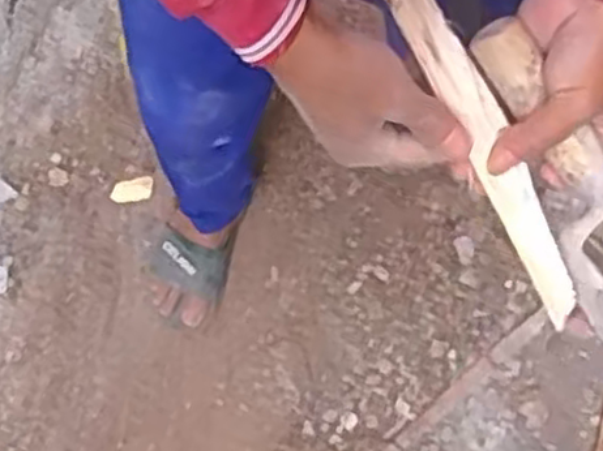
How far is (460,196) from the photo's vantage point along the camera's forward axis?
1.386 metres

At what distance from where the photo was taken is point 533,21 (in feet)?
1.697

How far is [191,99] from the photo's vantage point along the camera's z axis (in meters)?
0.801

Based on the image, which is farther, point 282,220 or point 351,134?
point 282,220

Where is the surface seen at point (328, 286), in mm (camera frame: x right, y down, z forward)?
(39, 86, 1371)

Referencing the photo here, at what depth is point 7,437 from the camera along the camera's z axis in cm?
131.7

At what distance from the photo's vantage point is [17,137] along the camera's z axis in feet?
4.534

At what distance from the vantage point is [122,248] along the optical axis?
1366mm

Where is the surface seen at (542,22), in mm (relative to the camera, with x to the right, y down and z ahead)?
(138, -116, 514)

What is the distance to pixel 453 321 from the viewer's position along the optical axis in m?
1.360

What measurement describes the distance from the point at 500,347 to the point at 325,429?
0.902 feet

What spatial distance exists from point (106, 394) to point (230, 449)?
7.54 inches

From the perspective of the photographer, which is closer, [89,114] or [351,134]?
[351,134]

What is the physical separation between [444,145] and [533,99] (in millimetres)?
59

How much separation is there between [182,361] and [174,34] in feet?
2.373

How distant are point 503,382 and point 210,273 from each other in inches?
17.47

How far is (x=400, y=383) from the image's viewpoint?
1342mm

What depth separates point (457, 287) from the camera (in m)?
1.370

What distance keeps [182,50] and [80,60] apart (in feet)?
2.413

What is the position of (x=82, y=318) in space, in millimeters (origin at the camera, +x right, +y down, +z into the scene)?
(-317, 132, 1350)
